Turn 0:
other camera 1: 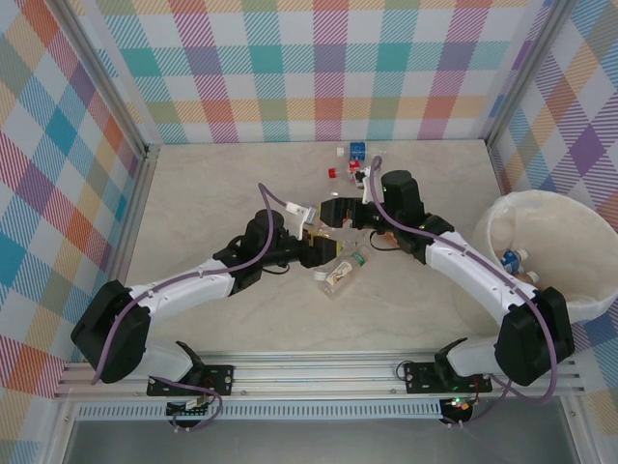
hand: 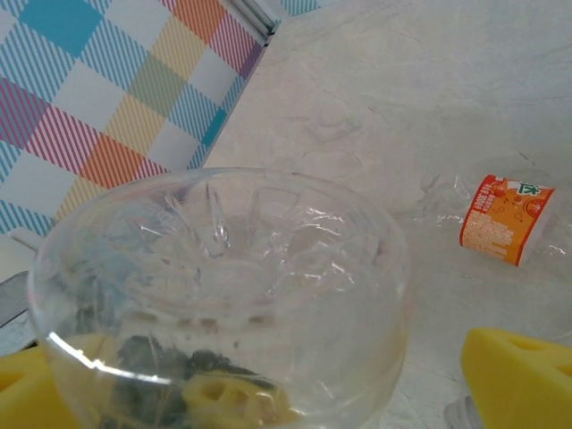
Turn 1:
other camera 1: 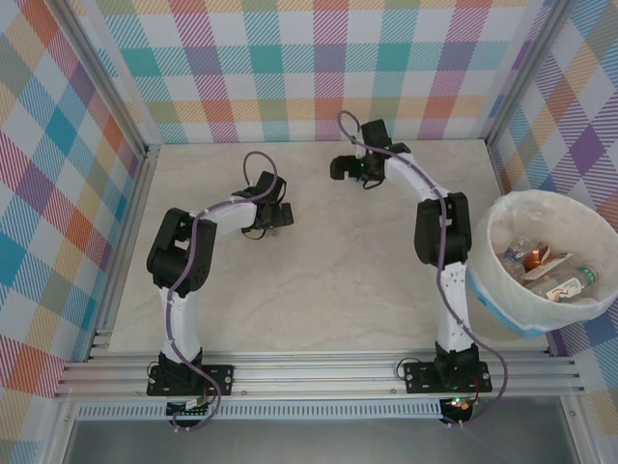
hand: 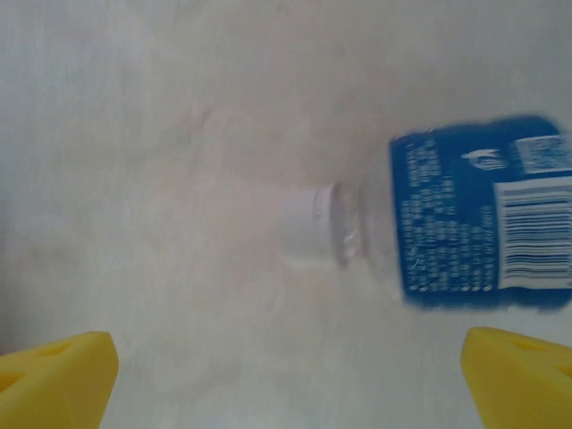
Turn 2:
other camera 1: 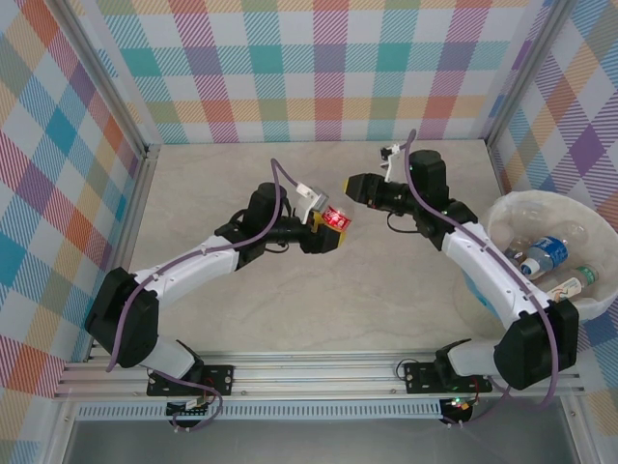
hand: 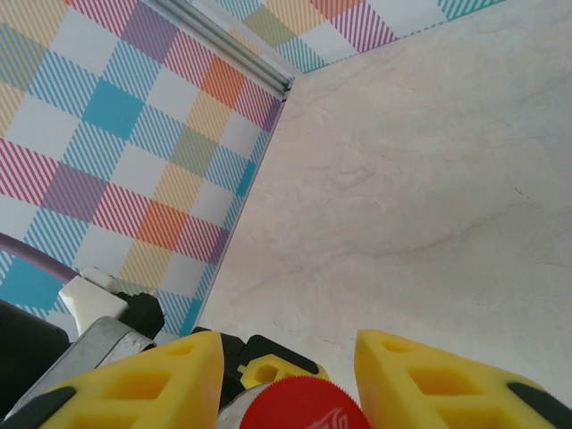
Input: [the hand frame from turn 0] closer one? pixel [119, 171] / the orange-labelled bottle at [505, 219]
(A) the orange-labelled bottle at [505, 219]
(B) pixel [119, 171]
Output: A
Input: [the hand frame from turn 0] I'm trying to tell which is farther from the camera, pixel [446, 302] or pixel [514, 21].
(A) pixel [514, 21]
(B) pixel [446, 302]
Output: A
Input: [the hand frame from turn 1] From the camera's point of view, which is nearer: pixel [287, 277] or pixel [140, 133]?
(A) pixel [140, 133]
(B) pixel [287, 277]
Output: B
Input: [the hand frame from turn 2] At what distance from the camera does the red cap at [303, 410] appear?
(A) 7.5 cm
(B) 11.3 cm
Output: A
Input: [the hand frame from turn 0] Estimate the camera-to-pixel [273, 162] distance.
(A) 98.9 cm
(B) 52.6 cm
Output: B
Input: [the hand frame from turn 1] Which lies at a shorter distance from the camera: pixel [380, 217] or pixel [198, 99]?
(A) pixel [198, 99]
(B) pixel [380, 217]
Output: B
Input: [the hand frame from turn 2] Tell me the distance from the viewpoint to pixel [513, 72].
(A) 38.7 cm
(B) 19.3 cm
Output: A
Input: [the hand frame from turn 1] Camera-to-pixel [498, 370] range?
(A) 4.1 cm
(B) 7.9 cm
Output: B
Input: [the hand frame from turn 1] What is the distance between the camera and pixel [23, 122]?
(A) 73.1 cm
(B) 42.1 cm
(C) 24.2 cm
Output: C
